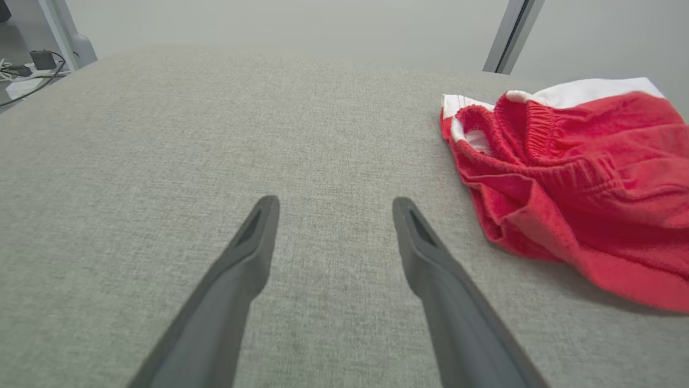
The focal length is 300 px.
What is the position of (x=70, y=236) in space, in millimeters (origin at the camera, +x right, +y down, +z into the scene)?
(-144, 22, 153)

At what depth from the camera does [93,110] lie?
242 mm

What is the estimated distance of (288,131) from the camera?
0.228m

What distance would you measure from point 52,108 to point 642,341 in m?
0.435

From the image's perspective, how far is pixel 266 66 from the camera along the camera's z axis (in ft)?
1.074

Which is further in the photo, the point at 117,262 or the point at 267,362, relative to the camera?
the point at 117,262

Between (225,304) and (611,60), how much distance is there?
0.860 metres

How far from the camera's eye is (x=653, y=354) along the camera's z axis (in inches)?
5.20

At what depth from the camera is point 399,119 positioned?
0.826 ft

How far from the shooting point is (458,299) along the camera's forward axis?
6.9 centimetres

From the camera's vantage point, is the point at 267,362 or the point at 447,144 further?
the point at 447,144

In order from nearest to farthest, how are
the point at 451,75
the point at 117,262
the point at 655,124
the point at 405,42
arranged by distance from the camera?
the point at 117,262 < the point at 655,124 < the point at 451,75 < the point at 405,42

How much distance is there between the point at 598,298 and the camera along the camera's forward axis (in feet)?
0.486

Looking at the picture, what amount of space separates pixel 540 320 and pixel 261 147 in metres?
0.191

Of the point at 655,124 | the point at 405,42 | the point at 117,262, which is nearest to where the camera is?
the point at 117,262

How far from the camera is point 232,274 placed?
0.075m

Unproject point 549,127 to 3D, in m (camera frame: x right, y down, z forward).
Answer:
(0.129, -0.042, 0.185)

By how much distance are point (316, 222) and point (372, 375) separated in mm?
79

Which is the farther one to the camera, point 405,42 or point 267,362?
point 405,42

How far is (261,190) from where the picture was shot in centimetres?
18.2

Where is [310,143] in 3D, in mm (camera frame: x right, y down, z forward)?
(-25, -37, 219)

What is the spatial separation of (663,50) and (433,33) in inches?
18.85

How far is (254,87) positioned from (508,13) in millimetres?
573
